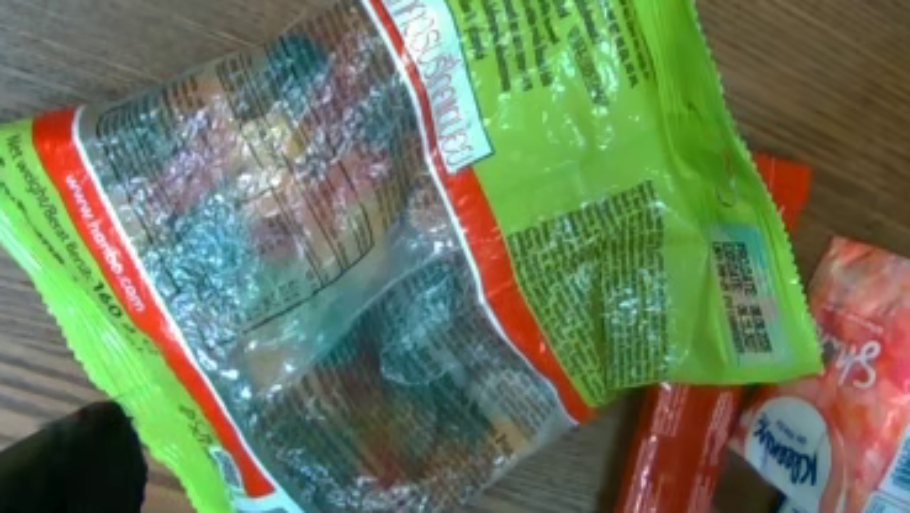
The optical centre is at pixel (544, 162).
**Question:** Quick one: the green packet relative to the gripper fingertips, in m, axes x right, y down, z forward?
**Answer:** (-0.029, -0.018, 0.089)

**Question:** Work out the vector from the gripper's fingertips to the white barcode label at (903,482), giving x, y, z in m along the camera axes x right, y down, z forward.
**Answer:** (0.091, 0.046, 0.104)

